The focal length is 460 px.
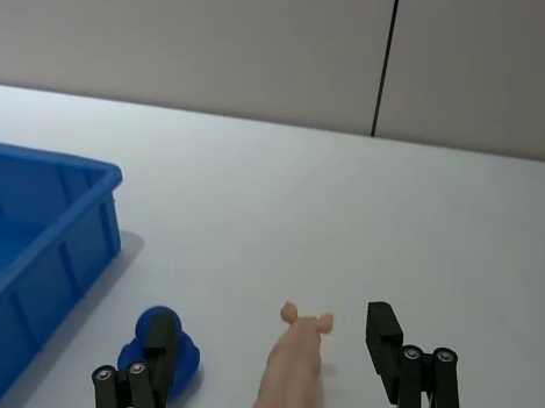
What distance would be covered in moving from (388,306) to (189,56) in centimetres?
45.7

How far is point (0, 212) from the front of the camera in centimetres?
38.2

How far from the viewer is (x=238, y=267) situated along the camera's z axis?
358mm

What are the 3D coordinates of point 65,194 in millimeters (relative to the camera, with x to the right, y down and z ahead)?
(-163, -7, 354)

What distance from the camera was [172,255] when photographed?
0.367 m

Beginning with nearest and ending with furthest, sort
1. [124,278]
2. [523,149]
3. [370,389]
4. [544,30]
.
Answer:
[370,389], [124,278], [544,30], [523,149]

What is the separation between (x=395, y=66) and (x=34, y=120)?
1.405 feet

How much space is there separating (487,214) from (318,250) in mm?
170

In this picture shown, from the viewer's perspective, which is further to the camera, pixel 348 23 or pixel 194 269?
pixel 348 23

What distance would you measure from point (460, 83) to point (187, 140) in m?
0.302

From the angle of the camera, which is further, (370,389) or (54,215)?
(54,215)

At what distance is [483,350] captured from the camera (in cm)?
30.6

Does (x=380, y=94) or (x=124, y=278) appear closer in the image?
(x=124, y=278)

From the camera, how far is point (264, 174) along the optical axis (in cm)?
46.8

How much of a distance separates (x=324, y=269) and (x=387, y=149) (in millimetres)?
211

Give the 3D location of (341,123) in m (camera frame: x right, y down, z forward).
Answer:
(0.081, -0.096, 0.548)

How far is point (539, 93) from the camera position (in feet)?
1.551

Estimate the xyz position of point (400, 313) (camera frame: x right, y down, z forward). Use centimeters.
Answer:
(9.1, 7.8, 32.8)

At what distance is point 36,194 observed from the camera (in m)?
0.361

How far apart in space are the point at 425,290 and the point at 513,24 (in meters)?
0.281

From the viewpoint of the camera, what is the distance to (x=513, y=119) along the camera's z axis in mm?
494

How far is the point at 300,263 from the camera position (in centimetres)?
36.6

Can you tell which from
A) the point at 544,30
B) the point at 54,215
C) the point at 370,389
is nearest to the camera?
the point at 370,389
